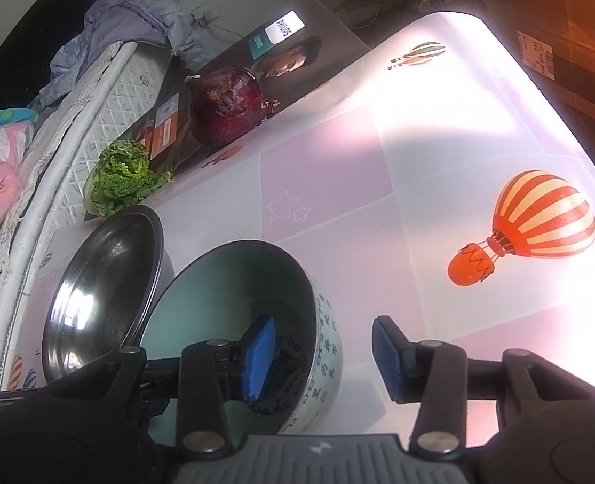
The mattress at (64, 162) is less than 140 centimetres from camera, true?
yes

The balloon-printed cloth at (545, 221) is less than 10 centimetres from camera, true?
no

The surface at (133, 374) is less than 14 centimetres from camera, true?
yes

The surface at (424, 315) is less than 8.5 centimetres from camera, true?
no

